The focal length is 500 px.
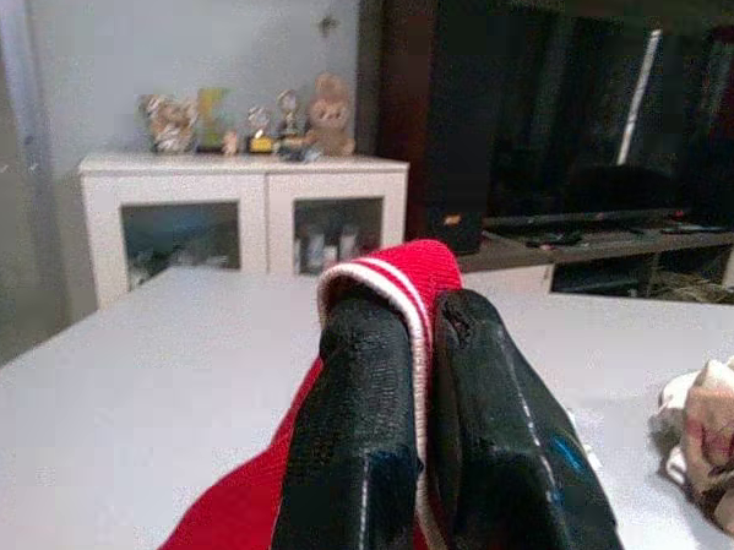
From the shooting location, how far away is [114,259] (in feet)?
3.565

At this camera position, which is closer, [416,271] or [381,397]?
[381,397]

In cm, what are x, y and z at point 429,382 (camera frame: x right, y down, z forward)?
(1.0, 1.7, 7.8)

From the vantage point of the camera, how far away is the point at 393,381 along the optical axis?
0.213 ft

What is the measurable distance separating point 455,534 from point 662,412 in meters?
0.555

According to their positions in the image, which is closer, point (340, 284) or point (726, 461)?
point (340, 284)

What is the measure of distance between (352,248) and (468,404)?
138.5 cm

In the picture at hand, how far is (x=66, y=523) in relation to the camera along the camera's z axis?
0.376 m

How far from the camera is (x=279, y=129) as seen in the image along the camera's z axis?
154.9 cm

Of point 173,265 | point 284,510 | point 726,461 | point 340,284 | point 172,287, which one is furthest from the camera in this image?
point 173,265

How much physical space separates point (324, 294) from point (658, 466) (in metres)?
0.507

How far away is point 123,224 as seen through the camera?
1100 mm

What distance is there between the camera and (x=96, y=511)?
387mm

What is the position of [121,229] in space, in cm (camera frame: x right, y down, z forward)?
(-53.5, -9.9, 107.9)

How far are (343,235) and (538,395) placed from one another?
1363 mm

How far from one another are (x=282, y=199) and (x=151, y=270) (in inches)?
14.25

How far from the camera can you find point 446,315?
0.081m

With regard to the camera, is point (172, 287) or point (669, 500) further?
point (172, 287)

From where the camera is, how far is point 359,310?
79 mm

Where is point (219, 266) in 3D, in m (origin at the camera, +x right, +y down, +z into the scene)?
(-0.381, -0.022, 1.285)

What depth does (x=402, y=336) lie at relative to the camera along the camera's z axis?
0.075 meters

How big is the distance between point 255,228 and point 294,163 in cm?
19.0

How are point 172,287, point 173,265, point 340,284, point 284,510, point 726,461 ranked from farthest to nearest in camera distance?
point 173,265
point 172,287
point 726,461
point 340,284
point 284,510
